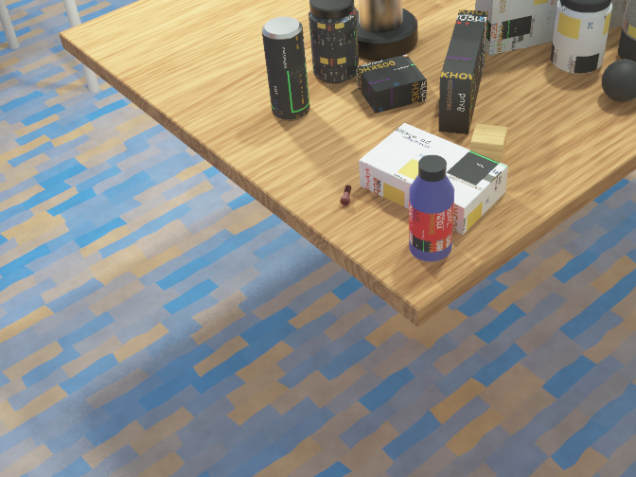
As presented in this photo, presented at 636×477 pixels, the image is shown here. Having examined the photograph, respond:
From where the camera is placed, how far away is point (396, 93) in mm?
1203

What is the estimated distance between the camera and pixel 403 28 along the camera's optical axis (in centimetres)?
130.6

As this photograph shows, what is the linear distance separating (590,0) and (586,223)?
0.82 metres

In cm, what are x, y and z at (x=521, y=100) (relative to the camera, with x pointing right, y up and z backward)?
(28.1, 19.0, -121.3)

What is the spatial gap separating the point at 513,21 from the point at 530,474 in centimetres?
74.4

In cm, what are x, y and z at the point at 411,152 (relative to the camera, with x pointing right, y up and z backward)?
(11.4, 10.5, -107.8)

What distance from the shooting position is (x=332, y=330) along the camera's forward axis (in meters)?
1.74

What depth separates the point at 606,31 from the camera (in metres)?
1.21

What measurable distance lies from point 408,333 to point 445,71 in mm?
720

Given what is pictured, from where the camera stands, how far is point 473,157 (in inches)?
41.84

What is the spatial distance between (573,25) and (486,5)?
0.433 feet

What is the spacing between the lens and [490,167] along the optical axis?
104.6 cm

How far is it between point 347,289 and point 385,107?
2.207 ft

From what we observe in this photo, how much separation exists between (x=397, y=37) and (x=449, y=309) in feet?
2.16

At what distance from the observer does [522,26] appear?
1284 millimetres

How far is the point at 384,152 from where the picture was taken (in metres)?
1.08

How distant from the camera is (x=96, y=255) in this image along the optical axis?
194.9 centimetres

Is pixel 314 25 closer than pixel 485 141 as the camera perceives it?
No

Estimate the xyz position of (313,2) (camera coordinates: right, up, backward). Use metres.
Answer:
(-0.006, 0.323, -1.210)
